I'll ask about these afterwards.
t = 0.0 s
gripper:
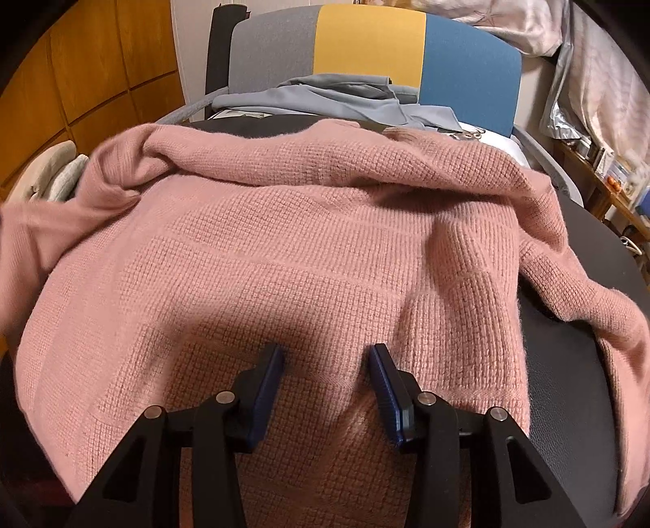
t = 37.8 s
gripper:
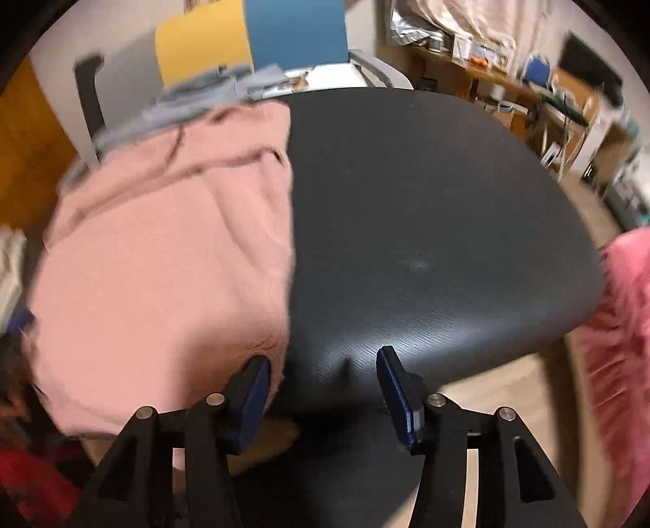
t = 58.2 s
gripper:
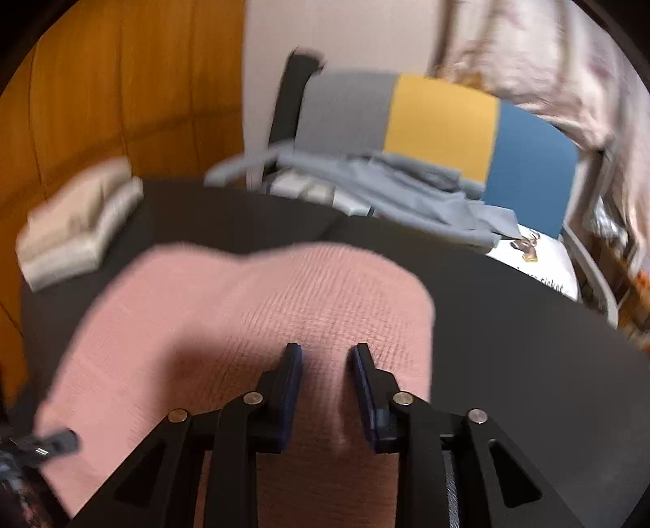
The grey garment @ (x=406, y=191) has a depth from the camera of 66.6 cm.
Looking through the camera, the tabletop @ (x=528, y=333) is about 23.8 cm away.
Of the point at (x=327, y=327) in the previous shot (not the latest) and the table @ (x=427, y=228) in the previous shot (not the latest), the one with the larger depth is the table @ (x=427, y=228) in the previous shot (not the latest).
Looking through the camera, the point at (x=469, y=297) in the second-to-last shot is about 18.5 cm away.
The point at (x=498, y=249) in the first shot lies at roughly 13.4 cm from the camera.
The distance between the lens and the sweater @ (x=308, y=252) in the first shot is 16.3 cm.
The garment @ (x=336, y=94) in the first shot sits 61.0 cm from the camera.
